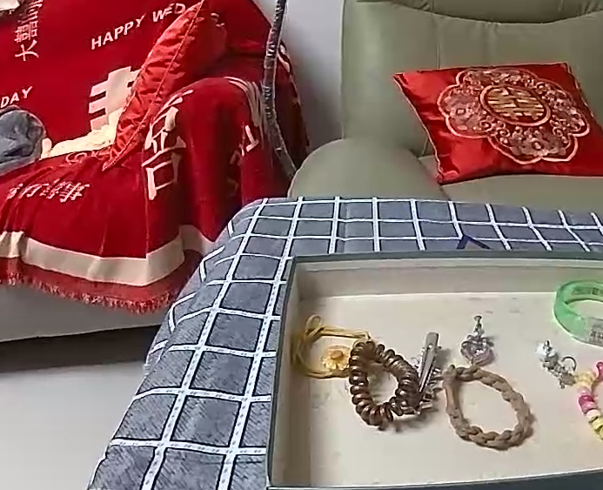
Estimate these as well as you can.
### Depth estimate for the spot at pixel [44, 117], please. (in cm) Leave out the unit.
146.5

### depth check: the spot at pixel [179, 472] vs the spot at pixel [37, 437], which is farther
spot at pixel [37, 437]

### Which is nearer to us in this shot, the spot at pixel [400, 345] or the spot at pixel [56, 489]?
spot at pixel [400, 345]

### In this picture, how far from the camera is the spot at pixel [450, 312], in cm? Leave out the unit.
36.4

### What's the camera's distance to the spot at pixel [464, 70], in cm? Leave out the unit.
112.4

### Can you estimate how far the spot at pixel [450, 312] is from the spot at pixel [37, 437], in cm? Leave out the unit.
105.9

